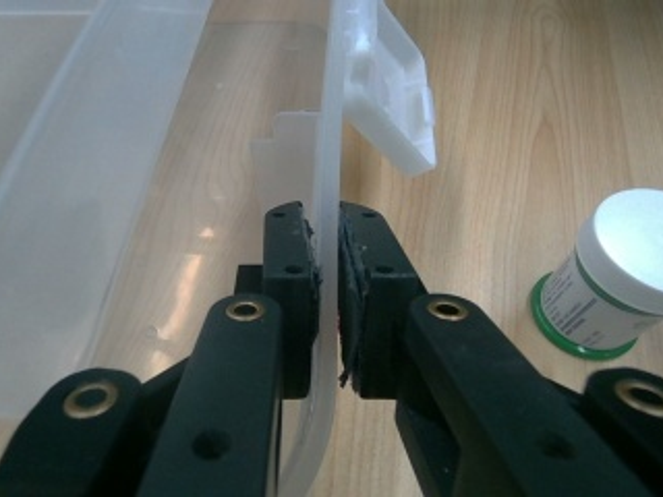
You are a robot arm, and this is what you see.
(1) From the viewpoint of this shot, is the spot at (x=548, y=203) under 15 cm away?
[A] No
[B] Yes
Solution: [A] No
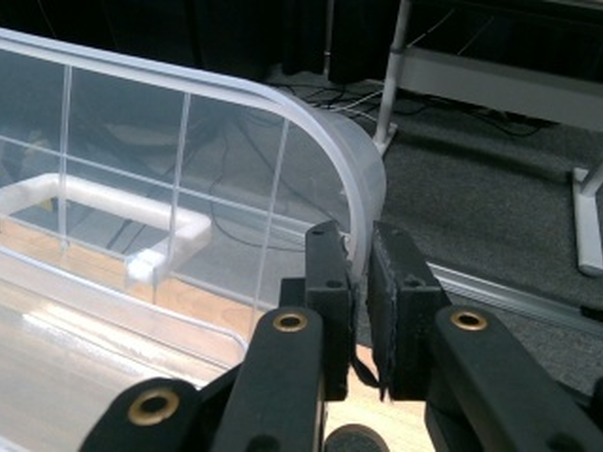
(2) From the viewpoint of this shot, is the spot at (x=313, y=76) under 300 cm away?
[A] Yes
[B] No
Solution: [A] Yes
